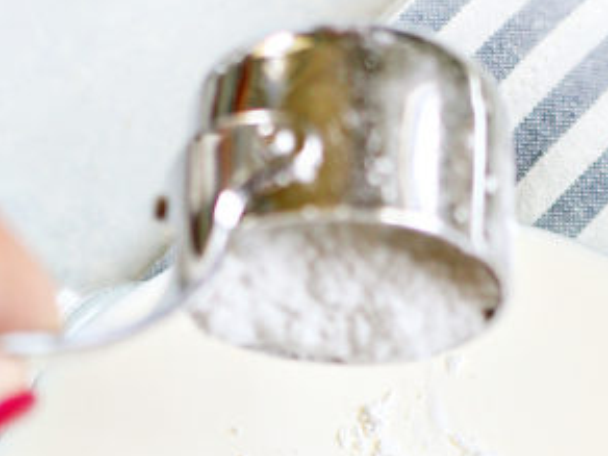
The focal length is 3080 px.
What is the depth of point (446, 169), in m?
0.537
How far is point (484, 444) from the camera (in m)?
0.633
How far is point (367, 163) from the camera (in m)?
0.531
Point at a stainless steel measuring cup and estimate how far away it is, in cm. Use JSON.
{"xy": [327, 167], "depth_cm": 53.0}
